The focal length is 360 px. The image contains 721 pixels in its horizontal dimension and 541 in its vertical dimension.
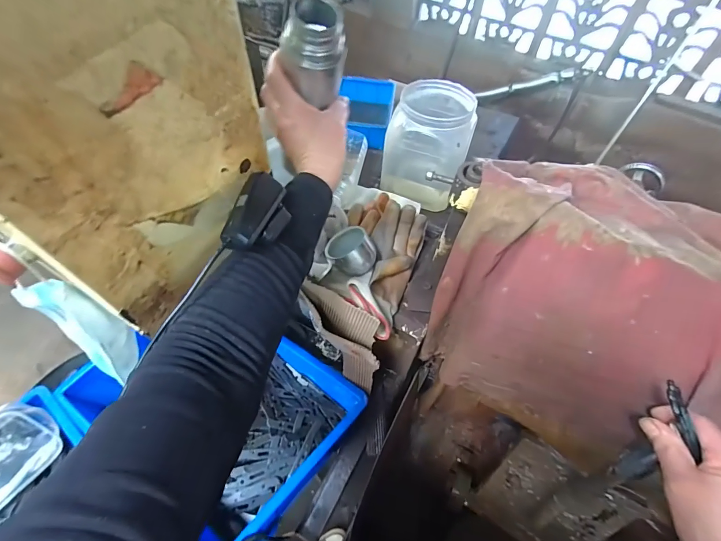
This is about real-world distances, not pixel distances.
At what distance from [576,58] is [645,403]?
202.4cm

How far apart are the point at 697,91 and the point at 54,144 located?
2.374m

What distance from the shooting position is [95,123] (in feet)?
0.683

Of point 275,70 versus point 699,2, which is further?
point 699,2

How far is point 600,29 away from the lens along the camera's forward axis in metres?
1.684

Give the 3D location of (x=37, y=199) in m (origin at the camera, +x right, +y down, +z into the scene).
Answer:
(-0.182, -0.040, 0.200)

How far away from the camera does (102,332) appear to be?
35.9cm

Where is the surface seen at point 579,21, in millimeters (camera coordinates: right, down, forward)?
(1049, -1194, 1707)

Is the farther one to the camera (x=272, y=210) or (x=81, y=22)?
(x=272, y=210)

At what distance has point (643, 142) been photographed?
1839mm

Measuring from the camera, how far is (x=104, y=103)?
0.208 m

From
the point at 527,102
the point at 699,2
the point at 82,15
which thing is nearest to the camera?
the point at 82,15

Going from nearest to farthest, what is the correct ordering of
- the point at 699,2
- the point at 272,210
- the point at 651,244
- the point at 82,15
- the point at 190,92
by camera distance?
the point at 82,15, the point at 190,92, the point at 272,210, the point at 651,244, the point at 699,2

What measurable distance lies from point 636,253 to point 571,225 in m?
0.066

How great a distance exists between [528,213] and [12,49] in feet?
1.289

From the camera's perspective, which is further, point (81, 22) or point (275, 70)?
point (275, 70)

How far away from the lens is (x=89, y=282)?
0.255m

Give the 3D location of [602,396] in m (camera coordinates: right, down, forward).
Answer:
(0.251, 0.130, 0.369)

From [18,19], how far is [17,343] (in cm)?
193.5

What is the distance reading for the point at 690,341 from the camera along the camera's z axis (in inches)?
13.19

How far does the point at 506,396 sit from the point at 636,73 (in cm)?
200.3

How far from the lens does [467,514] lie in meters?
0.541

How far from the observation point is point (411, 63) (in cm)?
225.4
